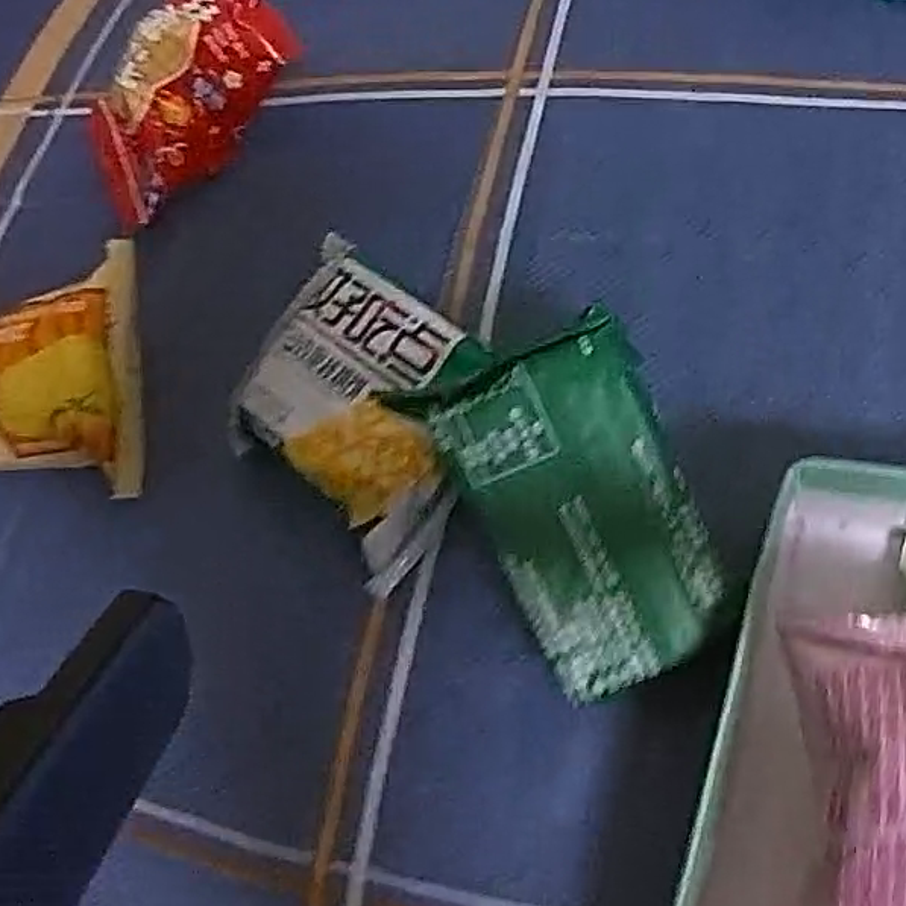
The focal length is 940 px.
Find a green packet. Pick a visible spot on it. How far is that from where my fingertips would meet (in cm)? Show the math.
Where the fingertips would meet: at (573, 582), depth ≈ 12.9 cm
Green packet: at (554, 445), depth ≈ 18.3 cm
Ahead = object depth - fingertip depth = 18.3 - 12.9 = 5.4 cm
Right of the fingertips ≈ -0.3 cm
Down from the fingertips ≈ -1.3 cm
Distance = sqrt(ahead^2 + right^2 + down^2) = sqrt(5.4^2 + (-0.3)^2 + (-1.3)^2) = 5.6 cm
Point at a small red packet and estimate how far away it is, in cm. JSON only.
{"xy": [201, 61], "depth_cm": 27.1}
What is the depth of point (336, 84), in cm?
30.4
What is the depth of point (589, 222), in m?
0.258
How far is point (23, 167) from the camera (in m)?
0.320
